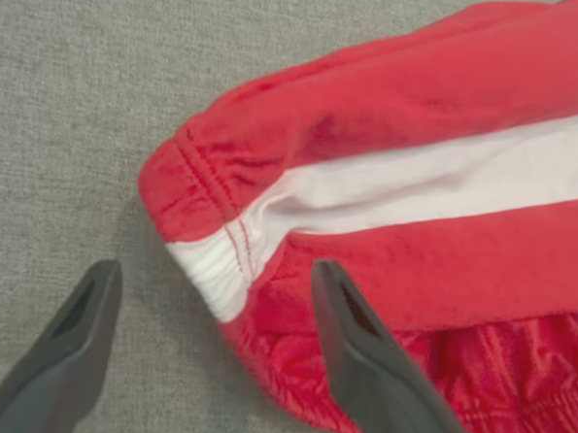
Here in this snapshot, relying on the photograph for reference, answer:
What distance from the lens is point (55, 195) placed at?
128 mm

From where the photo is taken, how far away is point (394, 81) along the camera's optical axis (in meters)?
0.127

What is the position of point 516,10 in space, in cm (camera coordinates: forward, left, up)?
(17.8, -7.5, 6.9)

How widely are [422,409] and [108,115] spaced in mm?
121

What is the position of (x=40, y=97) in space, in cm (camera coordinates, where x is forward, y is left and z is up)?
(13.6, 7.5, 3.7)

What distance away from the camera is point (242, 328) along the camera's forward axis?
118 millimetres

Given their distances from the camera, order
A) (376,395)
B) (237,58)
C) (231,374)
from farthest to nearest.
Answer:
(237,58) → (231,374) → (376,395)

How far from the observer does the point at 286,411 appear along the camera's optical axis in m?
0.138

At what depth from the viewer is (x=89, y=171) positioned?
0.443 feet

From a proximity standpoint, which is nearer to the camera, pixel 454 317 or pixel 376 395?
pixel 376 395

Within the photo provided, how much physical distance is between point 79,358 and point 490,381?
0.114 metres

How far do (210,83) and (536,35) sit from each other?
9.9cm

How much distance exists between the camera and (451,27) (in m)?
0.160

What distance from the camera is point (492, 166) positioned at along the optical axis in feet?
0.541

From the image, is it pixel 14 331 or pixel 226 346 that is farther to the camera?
pixel 226 346

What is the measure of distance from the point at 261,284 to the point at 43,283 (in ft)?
0.196

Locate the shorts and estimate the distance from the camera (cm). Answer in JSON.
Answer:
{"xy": [504, 207], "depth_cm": 16.4}

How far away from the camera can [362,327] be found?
89 millimetres
